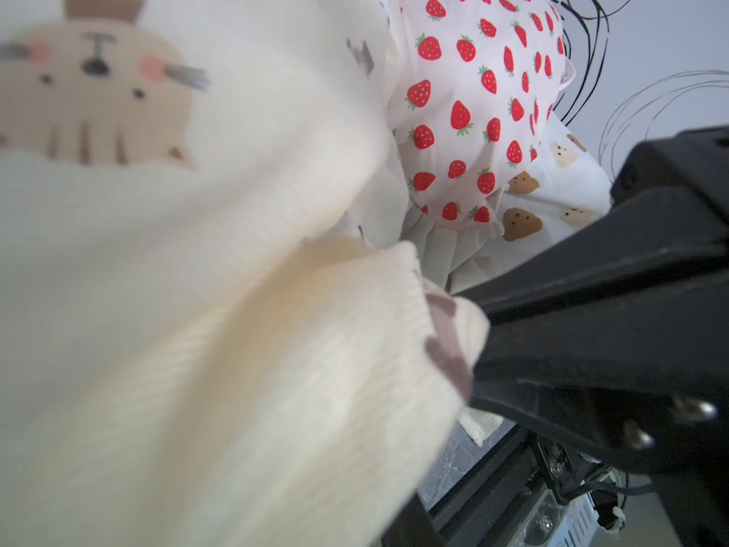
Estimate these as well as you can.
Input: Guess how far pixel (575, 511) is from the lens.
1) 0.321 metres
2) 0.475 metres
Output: 1)
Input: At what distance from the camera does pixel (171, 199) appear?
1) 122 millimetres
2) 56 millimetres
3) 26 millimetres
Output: 2)
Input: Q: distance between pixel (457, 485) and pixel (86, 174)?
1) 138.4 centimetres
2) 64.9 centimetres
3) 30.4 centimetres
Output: 3)
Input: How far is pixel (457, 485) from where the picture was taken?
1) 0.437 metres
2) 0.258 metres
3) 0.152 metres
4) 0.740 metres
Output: 2)
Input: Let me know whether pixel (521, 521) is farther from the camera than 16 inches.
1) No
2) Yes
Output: 1)
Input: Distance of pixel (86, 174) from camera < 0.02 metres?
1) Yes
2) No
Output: 2)
